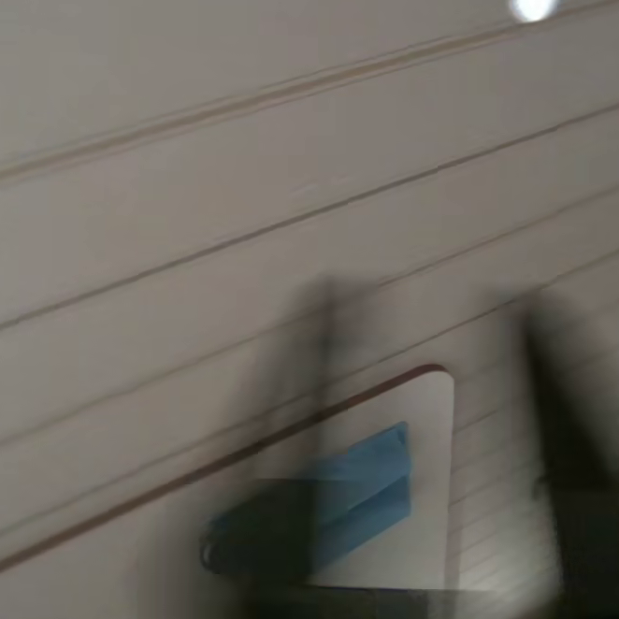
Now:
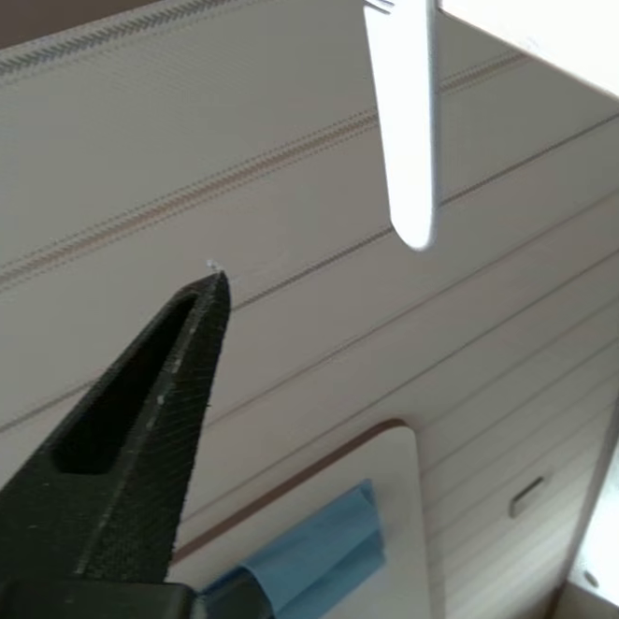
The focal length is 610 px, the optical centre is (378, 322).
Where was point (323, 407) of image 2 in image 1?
[371, 337]
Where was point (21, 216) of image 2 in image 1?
[134, 86]
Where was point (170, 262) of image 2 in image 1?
[255, 157]
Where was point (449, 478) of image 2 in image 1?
[480, 440]
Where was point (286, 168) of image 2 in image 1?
[370, 83]
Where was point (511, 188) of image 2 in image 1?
[573, 143]
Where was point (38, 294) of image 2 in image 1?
[137, 166]
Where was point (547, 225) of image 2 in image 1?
[604, 190]
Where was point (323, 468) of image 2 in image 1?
[363, 401]
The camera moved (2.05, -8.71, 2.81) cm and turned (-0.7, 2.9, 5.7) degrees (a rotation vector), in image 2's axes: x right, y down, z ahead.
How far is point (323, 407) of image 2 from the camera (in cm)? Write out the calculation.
Match in image 1: (371, 337)
Lens distortion: small
With the camera's turn undone = (371, 337) rotated by (0.7, -2.9, -5.7) degrees = (341, 332)
Parallax in y = 332 - 407 = -75 px
Pixels from centre = 332 - 322 = 10 px
Depth = (focal length * move down - pixels from centre * move ahead) / parallax = (610 * (-8.71) - 10 * 2.81) / (-75) = (-5313.1 - 28.1) / (-75) = -5341.2 / (-75) = 71.2 cm
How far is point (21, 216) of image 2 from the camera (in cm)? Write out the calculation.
Match in image 1: (134, 86)
Lens distortion: small
With the camera's turn undone = (134, 86) rotated by (0.7, -2.9, -5.7) degrees = (73, 100)
Parallax in y = 100 - 216 = -116 px
Pixels from centre = 100 - 322 = -222 px
Depth = (focal length * move down - pixels from centre * move ahead) / parallax = (610 * (-8.71) - (-222) * 2.81) / (-116) = (-5313.1 - (-623.82)) / (-116) = -4689.28 / (-116) = 40.4 cm
